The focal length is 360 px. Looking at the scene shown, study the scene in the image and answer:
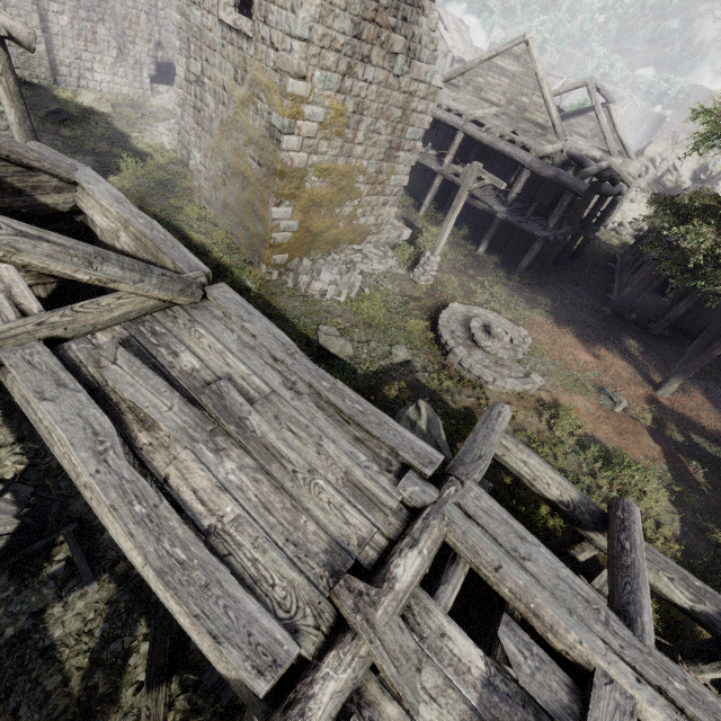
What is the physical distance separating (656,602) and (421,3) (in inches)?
698

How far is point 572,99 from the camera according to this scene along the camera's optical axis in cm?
6269

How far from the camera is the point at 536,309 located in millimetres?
15953

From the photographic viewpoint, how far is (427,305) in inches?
556

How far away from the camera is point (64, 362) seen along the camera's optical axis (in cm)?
417

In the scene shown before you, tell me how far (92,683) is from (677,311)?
2321 centimetres

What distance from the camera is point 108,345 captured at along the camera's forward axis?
4137 mm

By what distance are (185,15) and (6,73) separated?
816 centimetres

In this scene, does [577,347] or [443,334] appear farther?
[577,347]

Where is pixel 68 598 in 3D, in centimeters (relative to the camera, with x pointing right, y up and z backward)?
(-494, -403, -610)

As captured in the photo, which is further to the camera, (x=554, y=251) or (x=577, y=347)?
(x=554, y=251)

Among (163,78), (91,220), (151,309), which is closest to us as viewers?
(151,309)

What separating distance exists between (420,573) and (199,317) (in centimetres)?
436

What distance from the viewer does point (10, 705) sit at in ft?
17.2

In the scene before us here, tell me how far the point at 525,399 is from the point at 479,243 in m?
12.0

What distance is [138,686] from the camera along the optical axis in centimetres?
552

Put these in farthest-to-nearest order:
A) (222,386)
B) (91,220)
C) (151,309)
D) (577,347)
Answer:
(577,347), (91,220), (151,309), (222,386)

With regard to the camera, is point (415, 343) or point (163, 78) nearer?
point (415, 343)

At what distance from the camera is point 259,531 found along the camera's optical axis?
344cm

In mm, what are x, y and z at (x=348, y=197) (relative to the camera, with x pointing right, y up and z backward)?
(-430, 5920, -13109)

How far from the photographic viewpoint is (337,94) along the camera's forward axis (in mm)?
10258

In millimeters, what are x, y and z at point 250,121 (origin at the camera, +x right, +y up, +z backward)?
(-3349, 7299, -10992)

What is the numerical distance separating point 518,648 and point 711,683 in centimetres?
680
